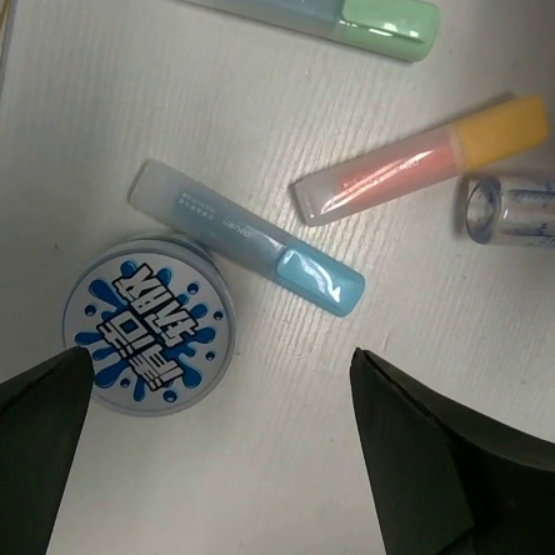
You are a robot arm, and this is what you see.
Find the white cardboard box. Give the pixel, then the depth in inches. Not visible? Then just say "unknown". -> unknown
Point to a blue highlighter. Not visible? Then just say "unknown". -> x=246, y=236
